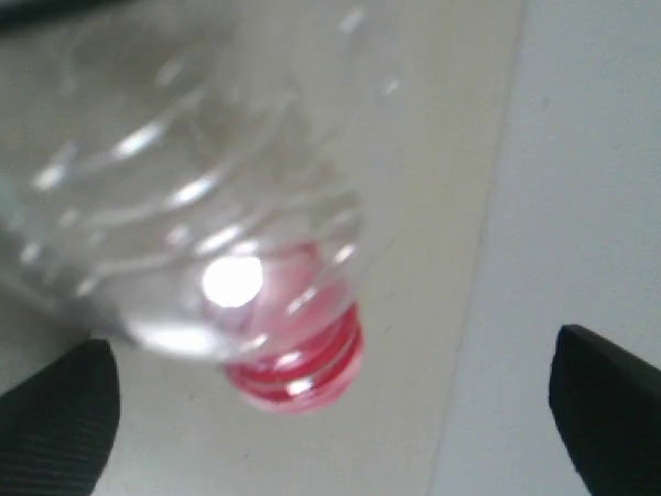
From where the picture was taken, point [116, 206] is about 107mm away.
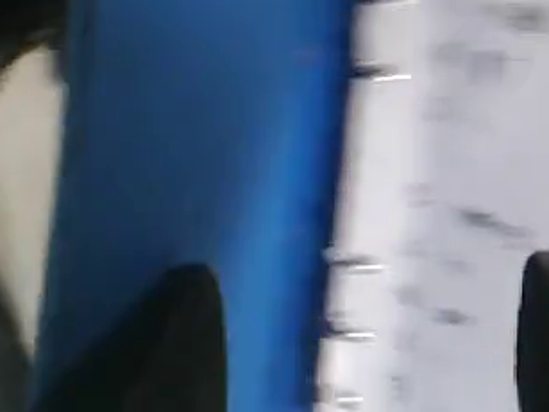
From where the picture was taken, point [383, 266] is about 240mm away.
